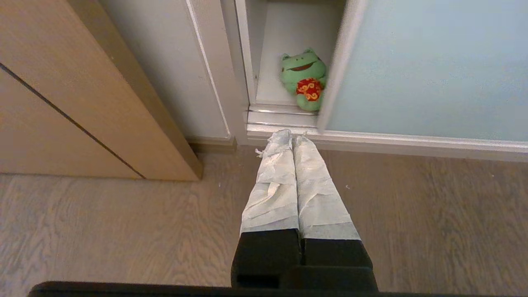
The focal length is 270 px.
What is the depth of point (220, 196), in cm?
74.4
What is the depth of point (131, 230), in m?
0.710
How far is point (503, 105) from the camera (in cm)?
58.3
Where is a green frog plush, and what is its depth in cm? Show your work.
Location: (303, 78)
Opposite edges: (300, 108), (305, 50)
Span in pixels = sqrt((305 - 300)**2 + (108 - 50)**2) = 58 px
Real span ~ 17.0 cm
Distance from the camera = focal length * real span / span in pixels = 270 * 17.0 / 58 = 79.1 cm
